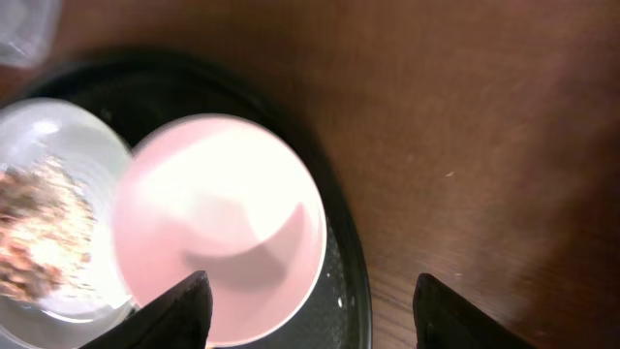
Input: Suppose the right side of the image were blacked out. Would the part of the round black tray located at (140,87) be hidden?
Output: no
Input: Would a person facing the camera need to reach to their left to get the round black tray located at (140,87)?
Output: no
